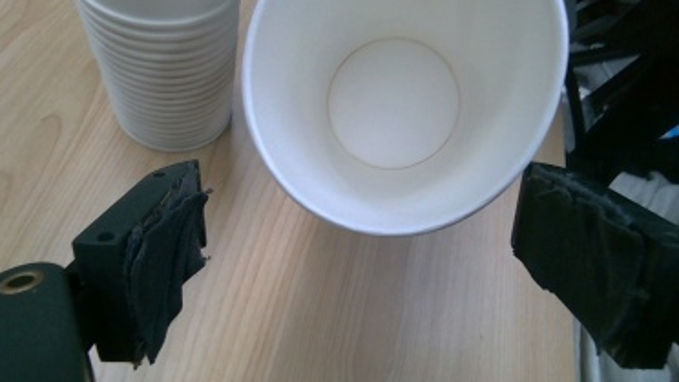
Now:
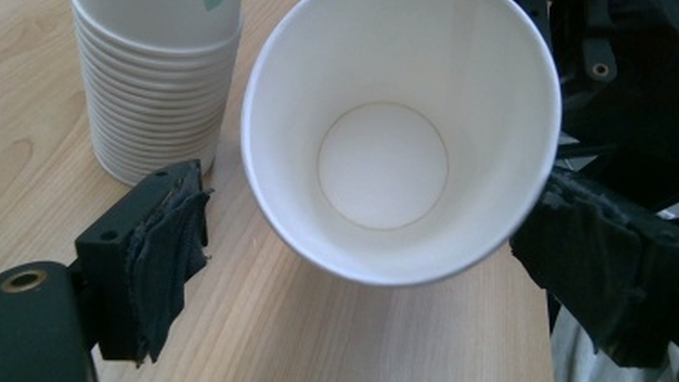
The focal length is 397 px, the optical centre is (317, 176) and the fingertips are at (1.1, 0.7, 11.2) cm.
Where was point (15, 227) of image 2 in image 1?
[61, 199]
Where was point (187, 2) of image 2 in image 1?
out of view
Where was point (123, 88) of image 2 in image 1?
[132, 63]
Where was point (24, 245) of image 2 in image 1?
[72, 215]
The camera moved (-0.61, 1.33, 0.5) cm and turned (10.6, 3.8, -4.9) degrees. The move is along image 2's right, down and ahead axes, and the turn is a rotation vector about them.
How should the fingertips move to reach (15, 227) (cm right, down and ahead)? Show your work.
In image 1: (61, 199)
Lens distortion: small
Without the rotation = (61, 199) rotated by (-10.6, -3.8, 4.9) degrees = (11, 252)
Disparity in y = 252 - 227 = 25 px
Pixels from centre = 252 - 176 = 76 px
Depth = (focal length * move down - pixels from centre * move ahead) / disparity = (397 * 1.33 - 76 * 0.5) / 25 = (528.01 - 38) / 25 = 490.01 / 25 = 19.6 cm
Right of the camera ~ -15.1 cm
Down from the camera ~ 2.6 cm
From the fingertips = (right, down, depth) - fingertips = (-15.1, 2.6, 19.6) - (1.1, 0.7, 11.2) = (-16.2, 1.9, 8.4) cm
Between the fingers? no
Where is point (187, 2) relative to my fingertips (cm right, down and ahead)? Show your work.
In image 1: out of view, so can't triangulate
Estimated depth ~ 14.8 cm
Right of the camera = (x - centre x) * depth / focal length = (187 - 317) * 14.8 / 397 = -4.8 cm
Down from the camera = (y - centre y) * depth / focal length = (2 - 176) * 14.8 / 397 = -6.5 cm
From the fingertips = (right, down, depth) - fingertips = (-4.8, -6.5, 14.8) - (1.1, 0.7, 11.2) = (-5.9, -7.2, 3.6) cm
Between the fingers? no
